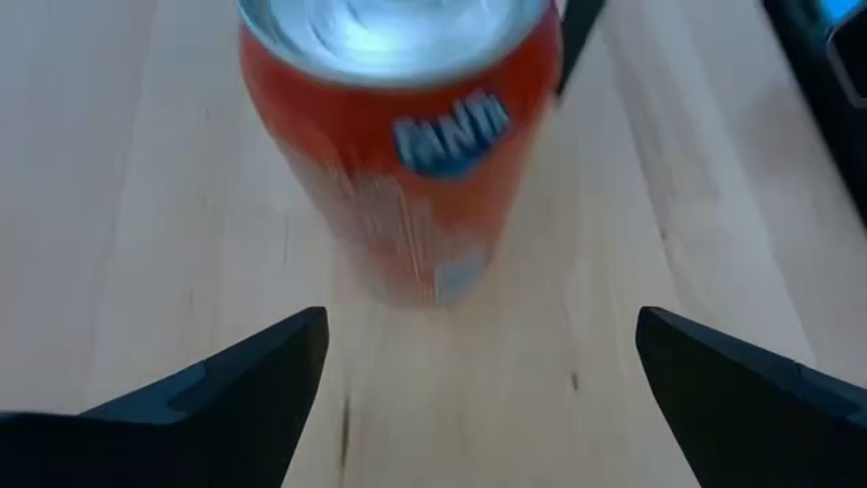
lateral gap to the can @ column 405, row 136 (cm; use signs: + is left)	1.5
